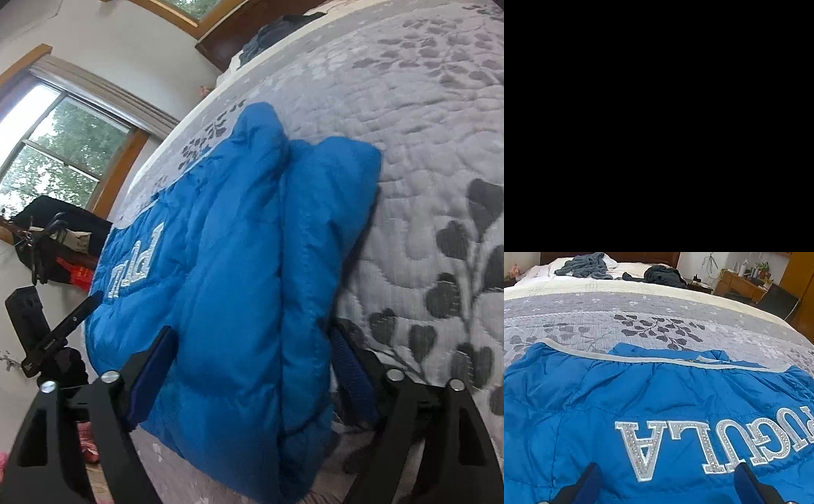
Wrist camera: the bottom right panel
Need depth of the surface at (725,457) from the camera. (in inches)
5.6 inches

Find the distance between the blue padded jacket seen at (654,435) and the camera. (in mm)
148 millimetres

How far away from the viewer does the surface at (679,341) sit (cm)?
36.6 centimetres

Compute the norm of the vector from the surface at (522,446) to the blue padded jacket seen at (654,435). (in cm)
9.8 centimetres

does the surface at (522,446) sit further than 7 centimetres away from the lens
yes

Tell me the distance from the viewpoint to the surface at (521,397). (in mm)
143 millimetres

